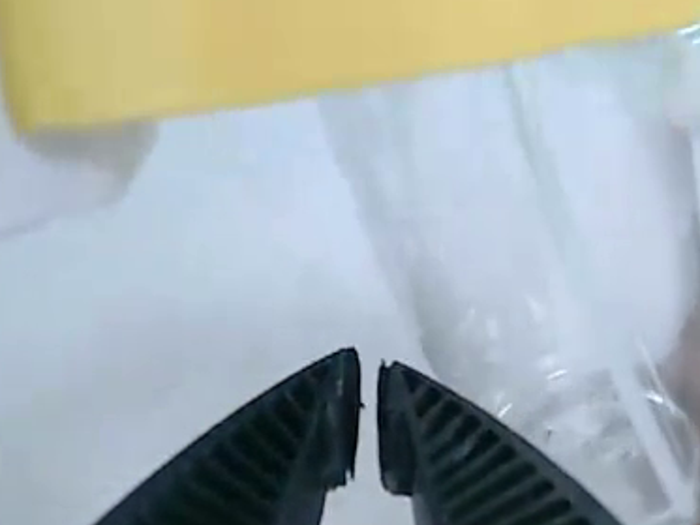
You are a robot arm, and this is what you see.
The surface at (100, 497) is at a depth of 11.7 inches.
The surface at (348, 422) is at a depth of 5.1 inches.
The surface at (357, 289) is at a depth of 15.3 inches.
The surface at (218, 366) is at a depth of 13.7 inches.
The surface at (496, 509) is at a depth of 3.8 inches.
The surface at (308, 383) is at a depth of 5.0 inches.
